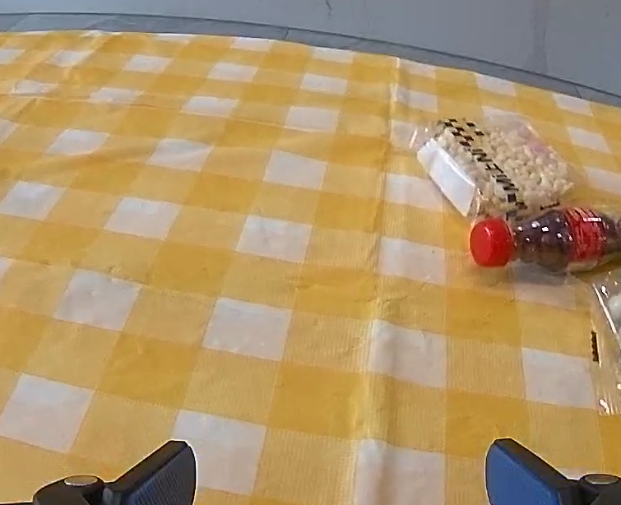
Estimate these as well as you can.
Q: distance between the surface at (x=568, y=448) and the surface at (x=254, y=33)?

1455 mm

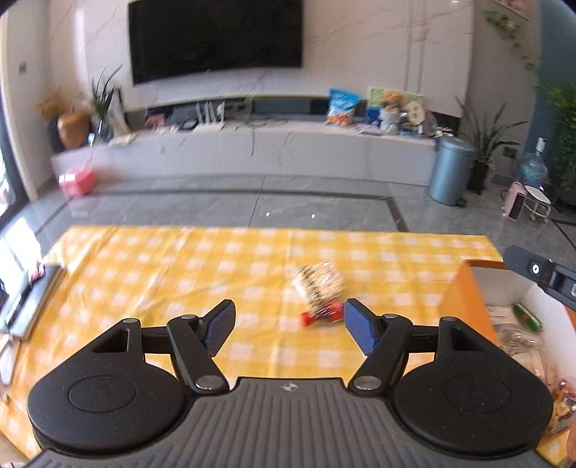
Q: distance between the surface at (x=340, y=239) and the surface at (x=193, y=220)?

968 mm

